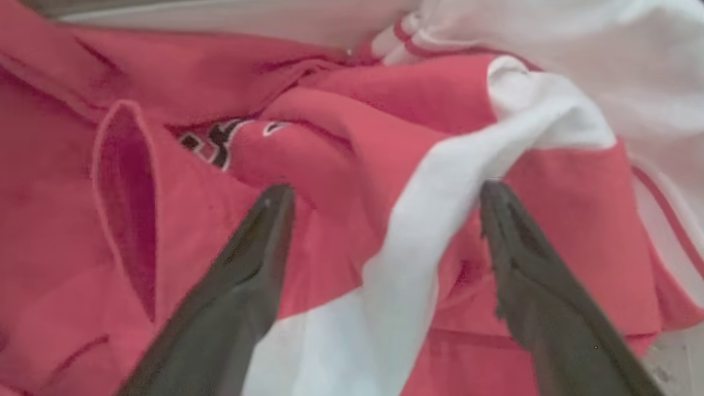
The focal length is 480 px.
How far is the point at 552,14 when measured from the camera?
0.121m

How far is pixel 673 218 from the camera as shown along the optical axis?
0.483 ft

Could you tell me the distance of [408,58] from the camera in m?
0.133

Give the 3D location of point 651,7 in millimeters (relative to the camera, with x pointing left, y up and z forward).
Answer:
(-79, 50, 114)

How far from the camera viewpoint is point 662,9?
0.113 meters

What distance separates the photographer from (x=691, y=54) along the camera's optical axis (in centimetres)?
11.9

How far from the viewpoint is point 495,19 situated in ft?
0.405

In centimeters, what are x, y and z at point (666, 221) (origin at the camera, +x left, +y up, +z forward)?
(-10.4, -0.8, 14.9)

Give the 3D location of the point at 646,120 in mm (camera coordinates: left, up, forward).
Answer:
(-90, 23, 136)

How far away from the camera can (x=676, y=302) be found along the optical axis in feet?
0.494

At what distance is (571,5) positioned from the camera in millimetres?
119

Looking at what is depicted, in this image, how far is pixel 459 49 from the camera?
5.14 inches
